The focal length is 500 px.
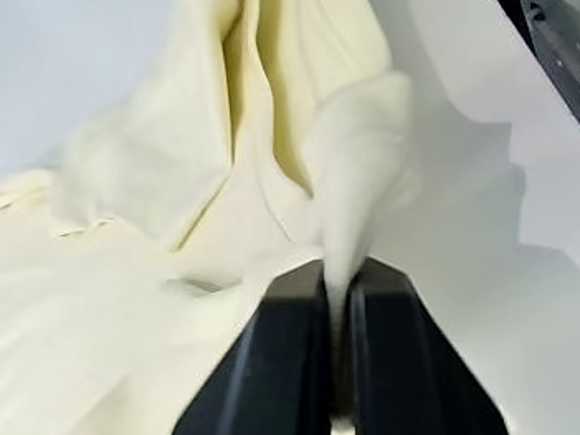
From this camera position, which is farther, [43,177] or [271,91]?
[43,177]

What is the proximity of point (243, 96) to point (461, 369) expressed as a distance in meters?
0.181

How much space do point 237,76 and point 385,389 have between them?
7.53 inches

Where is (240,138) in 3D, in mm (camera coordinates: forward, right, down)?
(220, -20, -33)

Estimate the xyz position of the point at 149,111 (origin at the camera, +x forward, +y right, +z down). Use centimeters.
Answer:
(27.2, -6.8, -5.2)

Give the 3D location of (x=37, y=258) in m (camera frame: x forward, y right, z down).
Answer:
(0.308, -0.139, 0.025)

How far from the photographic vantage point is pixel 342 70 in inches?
7.37

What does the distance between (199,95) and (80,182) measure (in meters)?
0.094

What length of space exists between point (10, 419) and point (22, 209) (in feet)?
0.479

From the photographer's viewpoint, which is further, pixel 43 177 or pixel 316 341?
pixel 43 177

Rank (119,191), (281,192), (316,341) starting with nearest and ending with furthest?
(316,341) < (281,192) < (119,191)

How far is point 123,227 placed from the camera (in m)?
0.258

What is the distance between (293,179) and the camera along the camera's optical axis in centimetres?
18.7

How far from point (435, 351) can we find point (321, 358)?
1.6 cm

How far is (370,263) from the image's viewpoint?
0.082m

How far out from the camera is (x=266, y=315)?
7.3 cm

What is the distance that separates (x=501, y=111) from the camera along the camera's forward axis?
166mm

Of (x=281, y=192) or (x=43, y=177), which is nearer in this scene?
(x=281, y=192)

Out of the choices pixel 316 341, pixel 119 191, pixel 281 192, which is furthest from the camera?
pixel 119 191

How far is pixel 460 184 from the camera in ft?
0.529

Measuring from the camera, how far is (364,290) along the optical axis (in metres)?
0.075

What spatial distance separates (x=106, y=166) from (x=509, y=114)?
0.203 m

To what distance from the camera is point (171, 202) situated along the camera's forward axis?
0.770ft
